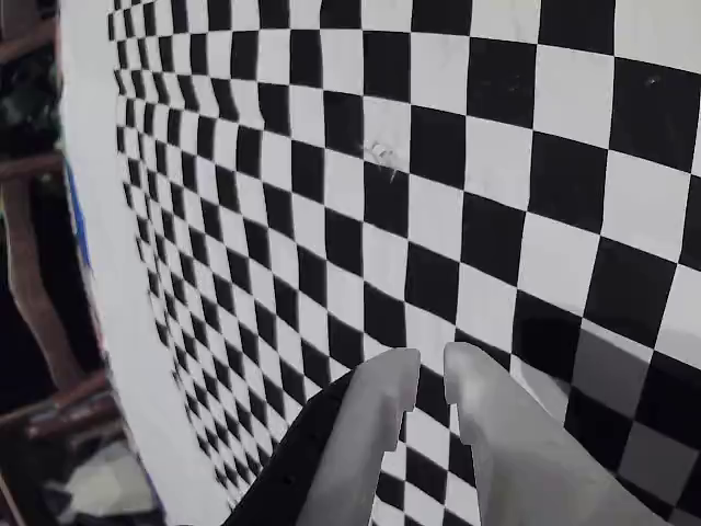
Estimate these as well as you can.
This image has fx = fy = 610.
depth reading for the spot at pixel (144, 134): 324 mm
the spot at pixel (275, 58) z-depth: 201 mm
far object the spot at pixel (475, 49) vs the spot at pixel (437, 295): the spot at pixel (437, 295)
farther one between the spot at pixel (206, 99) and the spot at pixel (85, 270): the spot at pixel (85, 270)
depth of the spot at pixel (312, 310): 227 mm
